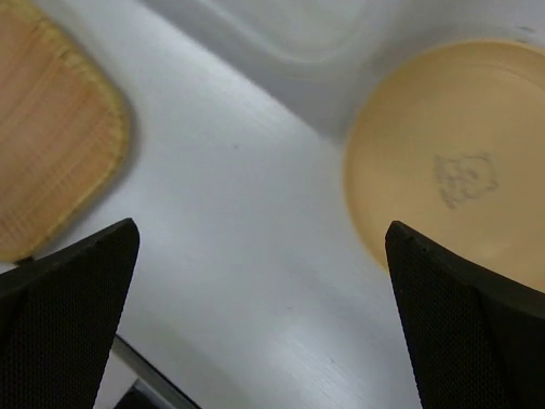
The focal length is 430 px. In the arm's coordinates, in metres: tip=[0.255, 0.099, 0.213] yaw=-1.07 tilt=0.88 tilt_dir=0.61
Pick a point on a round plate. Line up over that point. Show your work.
Round plate: pixel (479, 161)
Where the gripper would land: (304, 197)
Gap right in the image ≈ 0.136 m
Gap up in the image ≈ 0.030 m
Image right, in the arm's axes = (cos(yaw), sin(yaw)) = (cos(-1.07), sin(-1.07)) = (0.480, -0.877)
Image up, in the arm's axes = (-sin(yaw), cos(yaw)) = (0.877, 0.480)
Move = gap right * image right + gap up * image up = 0.136 * (0.480, -0.877) + 0.030 * (0.877, 0.480) = (0.092, -0.105) m
Goal = tip + move = (0.255, 0.099) + (0.092, -0.105) = (0.347, -0.006) m
Length of the move = sqrt(0.092^2 + (-0.105)^2) = 0.140 m
Lined up already (within 0.02 m)? 0.140 >= 0.02, so no
